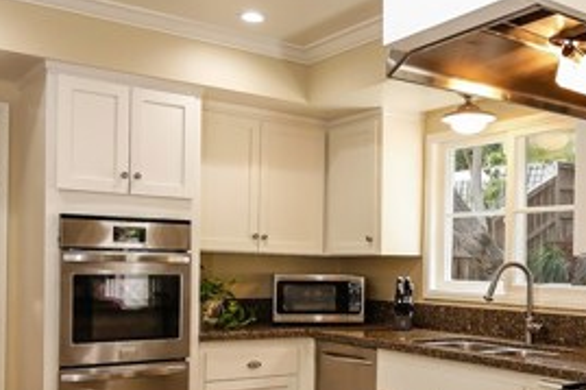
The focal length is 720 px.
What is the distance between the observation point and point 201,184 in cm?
405

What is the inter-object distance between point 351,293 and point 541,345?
1.35 metres

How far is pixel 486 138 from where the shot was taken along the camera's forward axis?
3.88 metres

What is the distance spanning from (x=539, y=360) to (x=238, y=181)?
7.00ft

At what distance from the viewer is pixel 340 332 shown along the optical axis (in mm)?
3860

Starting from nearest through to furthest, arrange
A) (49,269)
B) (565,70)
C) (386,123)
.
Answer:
(565,70) < (49,269) < (386,123)

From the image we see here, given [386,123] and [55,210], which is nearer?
[55,210]

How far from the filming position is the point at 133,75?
3709mm

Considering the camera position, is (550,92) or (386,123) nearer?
(550,92)

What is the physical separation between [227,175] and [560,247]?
6.20ft

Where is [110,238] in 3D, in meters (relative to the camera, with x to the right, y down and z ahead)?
(-0.84, 0.22, 3.57)

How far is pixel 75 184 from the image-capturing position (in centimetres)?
353

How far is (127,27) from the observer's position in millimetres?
3708

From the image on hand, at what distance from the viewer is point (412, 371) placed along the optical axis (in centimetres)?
317

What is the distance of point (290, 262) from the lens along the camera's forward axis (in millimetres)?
4698

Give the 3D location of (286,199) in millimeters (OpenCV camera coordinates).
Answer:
(-22, 33, 4401)

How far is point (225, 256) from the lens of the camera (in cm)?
448

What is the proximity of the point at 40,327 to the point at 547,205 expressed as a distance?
252 cm

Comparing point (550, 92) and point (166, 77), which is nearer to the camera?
point (550, 92)

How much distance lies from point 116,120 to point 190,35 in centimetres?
59

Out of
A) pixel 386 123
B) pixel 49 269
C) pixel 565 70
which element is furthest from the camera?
pixel 386 123

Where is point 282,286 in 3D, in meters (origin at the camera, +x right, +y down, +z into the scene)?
(-0.05, 0.53, 4.21)

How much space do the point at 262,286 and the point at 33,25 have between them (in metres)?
1.96
